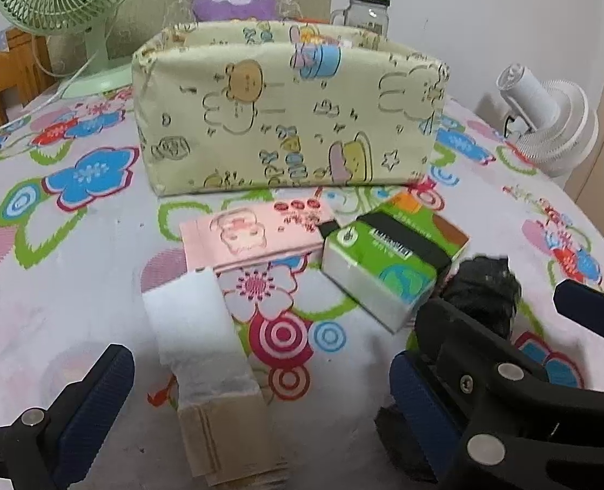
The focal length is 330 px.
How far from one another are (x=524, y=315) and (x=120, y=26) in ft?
2.35

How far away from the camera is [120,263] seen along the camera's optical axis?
0.17 meters

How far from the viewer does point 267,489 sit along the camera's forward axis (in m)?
0.09

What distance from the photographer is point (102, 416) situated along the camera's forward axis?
75mm

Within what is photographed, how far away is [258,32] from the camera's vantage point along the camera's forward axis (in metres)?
0.27

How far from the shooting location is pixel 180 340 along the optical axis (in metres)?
0.12

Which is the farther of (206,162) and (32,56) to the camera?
(32,56)

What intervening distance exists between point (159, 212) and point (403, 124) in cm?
17.0

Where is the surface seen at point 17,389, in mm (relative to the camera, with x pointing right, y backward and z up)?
(-131, -101, -68)

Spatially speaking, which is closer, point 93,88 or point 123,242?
point 123,242

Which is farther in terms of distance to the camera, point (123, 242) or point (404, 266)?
point (123, 242)

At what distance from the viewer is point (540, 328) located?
162mm

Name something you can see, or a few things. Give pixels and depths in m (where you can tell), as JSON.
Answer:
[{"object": "white-and-tan folded cloth", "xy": [213, 365], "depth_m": 0.116}, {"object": "yellow-green cartoon-print fabric bin", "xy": [289, 116], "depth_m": 0.183}, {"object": "green tissue pack", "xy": [391, 267], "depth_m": 0.149}, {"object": "black bundled bag", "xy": [481, 294], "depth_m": 0.118}, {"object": "white fan", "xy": [548, 116]}, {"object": "pink tissue pack", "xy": [251, 235], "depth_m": 0.177}]

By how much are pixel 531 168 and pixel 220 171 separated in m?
0.37

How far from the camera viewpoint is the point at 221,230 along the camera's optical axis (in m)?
0.18

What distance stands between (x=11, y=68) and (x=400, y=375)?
2.459ft

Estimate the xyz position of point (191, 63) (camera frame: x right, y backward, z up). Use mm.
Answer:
(-54, -145, 94)

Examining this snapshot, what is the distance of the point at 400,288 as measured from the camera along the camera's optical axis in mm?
141
